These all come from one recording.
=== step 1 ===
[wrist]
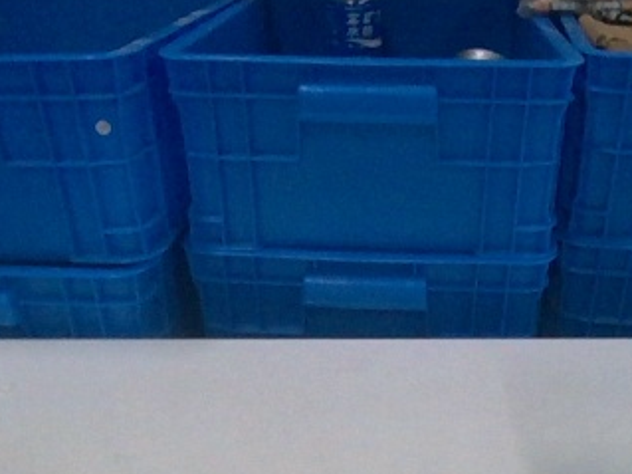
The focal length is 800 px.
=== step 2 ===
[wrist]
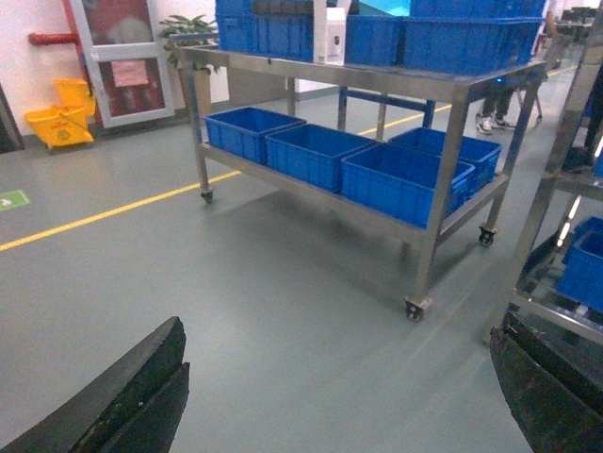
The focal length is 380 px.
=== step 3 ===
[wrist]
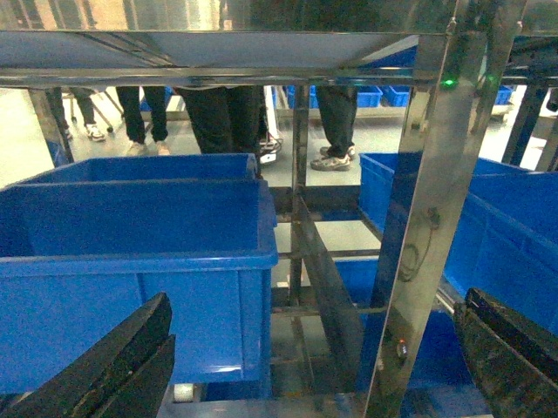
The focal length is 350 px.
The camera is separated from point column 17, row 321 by 35.7 centimeters.
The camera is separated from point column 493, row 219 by 47.5 centimeters.
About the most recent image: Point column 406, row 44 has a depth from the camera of 24.7 centimeters.
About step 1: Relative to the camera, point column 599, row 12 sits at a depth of 79.4 centimeters.
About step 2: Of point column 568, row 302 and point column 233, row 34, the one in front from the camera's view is point column 568, row 302.
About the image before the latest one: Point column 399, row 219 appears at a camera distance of 144.3 centimeters.
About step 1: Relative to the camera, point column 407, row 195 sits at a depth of 64.5 centimeters.
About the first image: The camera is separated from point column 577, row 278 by 69.6 centimeters.
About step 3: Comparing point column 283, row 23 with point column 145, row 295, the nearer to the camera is point column 283, row 23.
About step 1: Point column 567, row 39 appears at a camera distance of 70.5 centimeters.
